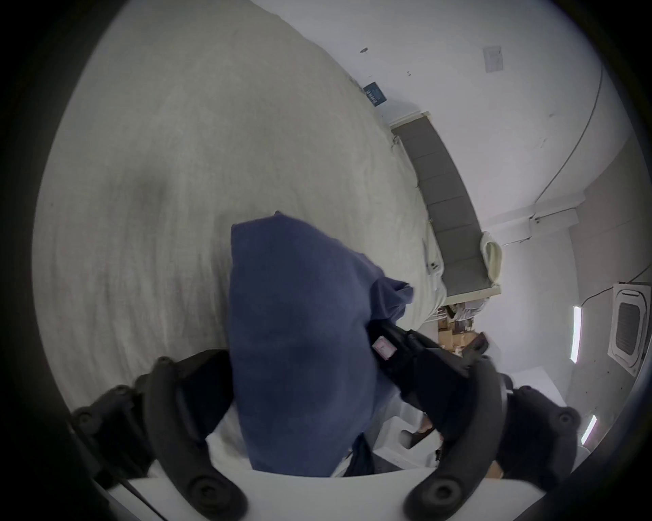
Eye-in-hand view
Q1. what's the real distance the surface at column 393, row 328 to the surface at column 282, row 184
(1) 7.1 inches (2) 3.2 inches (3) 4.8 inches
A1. (1)

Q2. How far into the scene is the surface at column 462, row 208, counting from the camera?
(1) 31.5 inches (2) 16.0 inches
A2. (1)

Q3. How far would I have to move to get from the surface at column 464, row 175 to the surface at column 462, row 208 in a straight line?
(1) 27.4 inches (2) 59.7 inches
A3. (2)

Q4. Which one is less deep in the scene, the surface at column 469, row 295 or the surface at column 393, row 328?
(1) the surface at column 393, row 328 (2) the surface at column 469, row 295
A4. (1)

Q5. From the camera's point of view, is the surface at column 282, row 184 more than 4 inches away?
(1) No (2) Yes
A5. (2)

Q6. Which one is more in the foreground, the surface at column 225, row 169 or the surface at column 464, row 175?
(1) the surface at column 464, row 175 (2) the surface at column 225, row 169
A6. (2)

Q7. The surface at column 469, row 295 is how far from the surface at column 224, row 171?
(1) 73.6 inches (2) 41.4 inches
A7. (2)

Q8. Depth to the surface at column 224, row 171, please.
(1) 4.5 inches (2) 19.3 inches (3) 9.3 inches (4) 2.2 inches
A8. (1)

